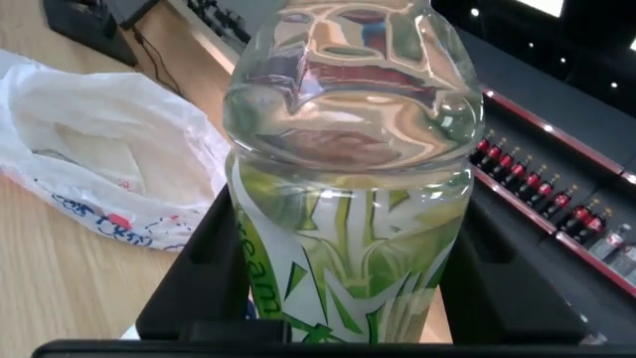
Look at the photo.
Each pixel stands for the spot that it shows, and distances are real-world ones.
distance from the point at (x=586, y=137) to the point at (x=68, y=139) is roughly 215 centimeters
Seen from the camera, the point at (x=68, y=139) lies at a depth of 37 centimeters.
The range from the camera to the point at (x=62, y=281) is 25 centimeters.
